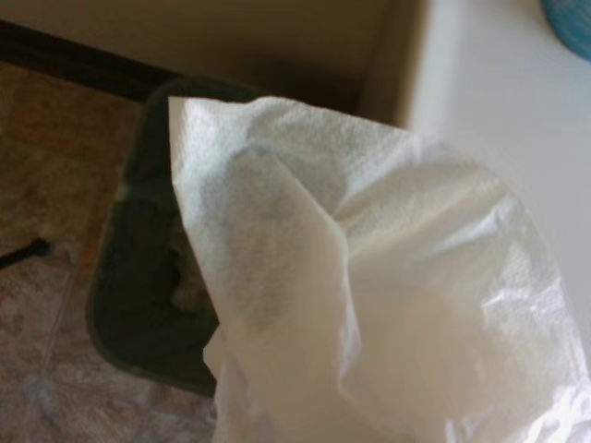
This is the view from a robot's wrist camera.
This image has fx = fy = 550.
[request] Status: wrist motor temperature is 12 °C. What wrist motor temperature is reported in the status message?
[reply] The reported wrist motor temperature is 12 °C.
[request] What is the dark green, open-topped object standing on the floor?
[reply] A waste bin.
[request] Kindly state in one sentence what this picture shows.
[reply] The picture shows a crumpled white, paper-like sheet in front of a dark green bin on a tiled floor, beside a white surface.
[request] Please compute the straight-line distance between the point at (x=78, y=255) and the tiled floor at pixel (x=45, y=138). I need it in millimetres.
[reply] 208
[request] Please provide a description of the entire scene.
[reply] A crumpled white sheet of thin, paper-like material fills much of the foreground. Behind it, a dark green bin stands on a brown tiled floor near a wall with a dark baseboard. A white surface occupies the right side, with part of a blue object visible in the upper corner.
